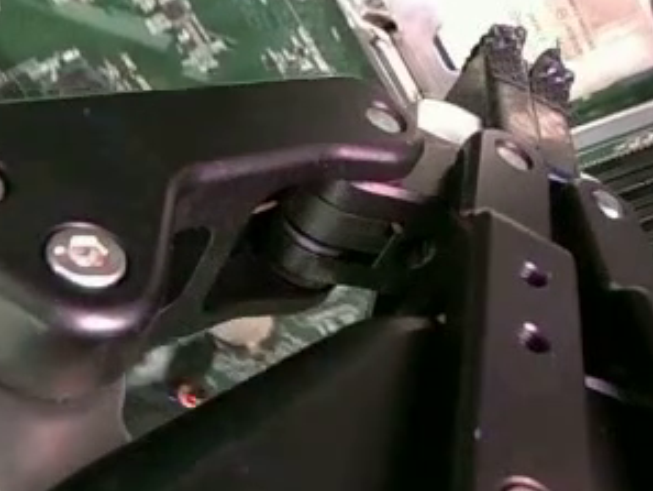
Point (574, 53) lies at roughly 18.2 cm from the camera.
The difference in camera distance, point (256, 115) minus point (559, 362), is 2.0 cm.
From the lens, point (9, 399) is about 7.4 cm away.
The distance from the camera to point (357, 73) is 20.4 cm.
